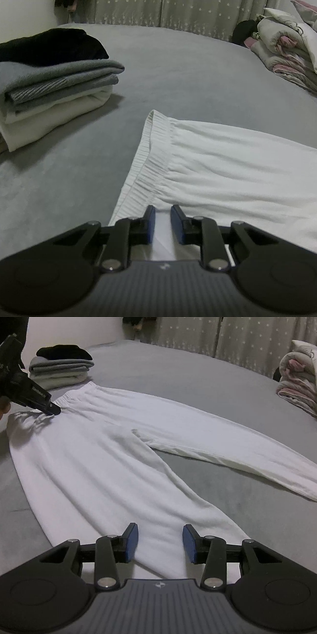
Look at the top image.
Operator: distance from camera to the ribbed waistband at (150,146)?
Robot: ~20.9cm
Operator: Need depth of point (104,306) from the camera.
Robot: ~3.6cm
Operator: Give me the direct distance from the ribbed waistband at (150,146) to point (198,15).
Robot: ~226.5cm
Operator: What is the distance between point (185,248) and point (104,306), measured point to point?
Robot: ~11.2cm
